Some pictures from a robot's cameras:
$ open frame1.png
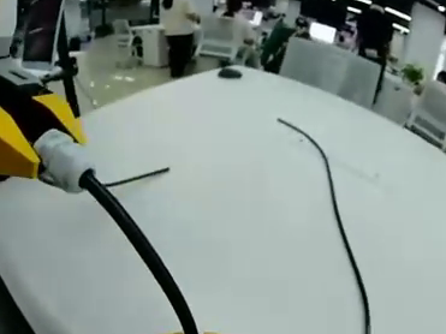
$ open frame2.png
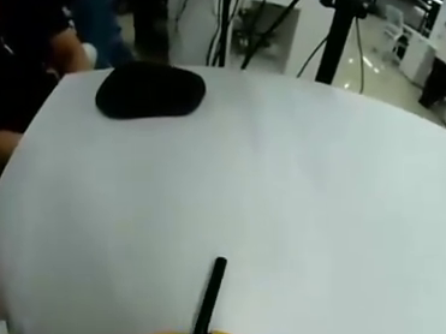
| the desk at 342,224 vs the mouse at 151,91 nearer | desk |
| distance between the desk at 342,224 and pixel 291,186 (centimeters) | 4.8 |
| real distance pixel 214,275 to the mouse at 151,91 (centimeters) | 16.8 |
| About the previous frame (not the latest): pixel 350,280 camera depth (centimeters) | 28.2 |
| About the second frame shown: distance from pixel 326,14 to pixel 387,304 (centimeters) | 169.5 |
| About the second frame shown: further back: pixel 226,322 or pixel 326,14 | pixel 326,14 |
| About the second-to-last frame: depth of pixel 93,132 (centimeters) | 53.4 |
